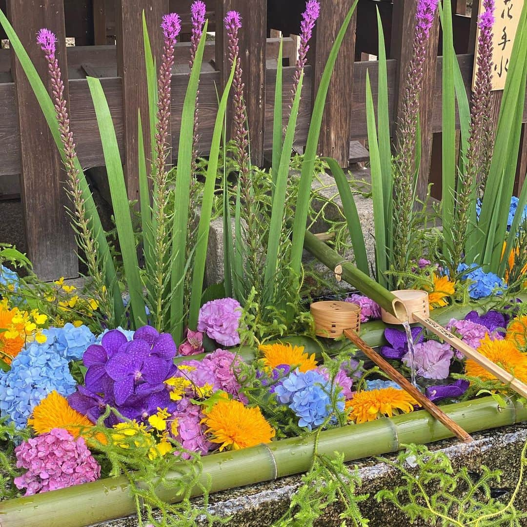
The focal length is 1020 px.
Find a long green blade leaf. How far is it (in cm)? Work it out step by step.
Location: (183, 192)
Edge pixels: (175, 339), (207, 20)
Span in pixels = sqrt((207 - 175)^2 + (339 - 20)^2) = 321 px
Actual span ≈ 56.3 cm
Depth = focal length * actual span / span in pixels = 1020 * 56.3 / 321 = 178.9 cm
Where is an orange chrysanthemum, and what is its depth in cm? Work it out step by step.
Location: (237, 425)
Edge pixels: (204, 418), (274, 434)
Span in pixels = sqrt((274 - 204)^2 + (434 - 418)^2) = 72 px
Actual span ≈ 11.4 cm
Depth = focal length * actual span / span in pixels = 1020 * 11.4 / 72 = 161.5 cm
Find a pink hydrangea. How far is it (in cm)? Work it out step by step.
Location: (54, 462)
Edge pixels: (16, 465), (94, 459)
Span in pixels = sqrt((94 - 16)^2 + (465 - 459)^2) = 78 px
Actual span ≈ 11.8 cm
Depth = focal length * actual span / span in pixels = 1020 * 11.8 / 78 = 154.3 cm
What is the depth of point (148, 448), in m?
1.547
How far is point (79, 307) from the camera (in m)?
1.936
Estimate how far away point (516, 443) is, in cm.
169.3
